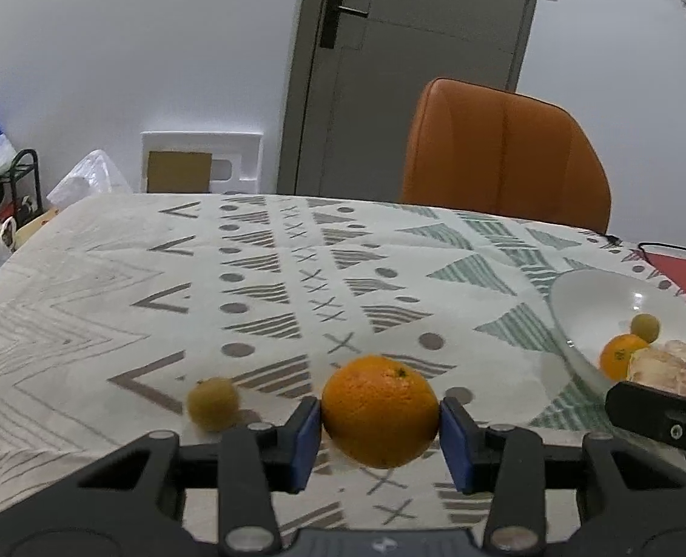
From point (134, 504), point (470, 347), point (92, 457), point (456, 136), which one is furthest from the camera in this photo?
point (456, 136)

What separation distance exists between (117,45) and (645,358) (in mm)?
1740

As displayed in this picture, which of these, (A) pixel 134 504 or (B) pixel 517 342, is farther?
(B) pixel 517 342

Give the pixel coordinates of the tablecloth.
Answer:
(84, 308)

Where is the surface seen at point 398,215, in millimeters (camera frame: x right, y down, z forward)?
(61, -70, 494)

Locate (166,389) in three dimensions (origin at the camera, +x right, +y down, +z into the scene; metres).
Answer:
(-0.095, 0.057, 0.222)

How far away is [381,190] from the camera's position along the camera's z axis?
1765mm

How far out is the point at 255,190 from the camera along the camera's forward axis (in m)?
1.653

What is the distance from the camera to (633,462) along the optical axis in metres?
0.074

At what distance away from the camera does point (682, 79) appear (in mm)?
830

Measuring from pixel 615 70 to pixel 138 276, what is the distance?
138.5cm

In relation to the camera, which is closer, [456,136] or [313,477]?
[313,477]

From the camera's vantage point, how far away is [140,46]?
53.11 inches

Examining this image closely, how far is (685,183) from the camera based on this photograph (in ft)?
2.839

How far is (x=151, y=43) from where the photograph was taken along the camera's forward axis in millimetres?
1352

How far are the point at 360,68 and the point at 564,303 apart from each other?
1.447 m

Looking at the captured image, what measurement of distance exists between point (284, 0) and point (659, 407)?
5.379 ft

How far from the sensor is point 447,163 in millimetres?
711
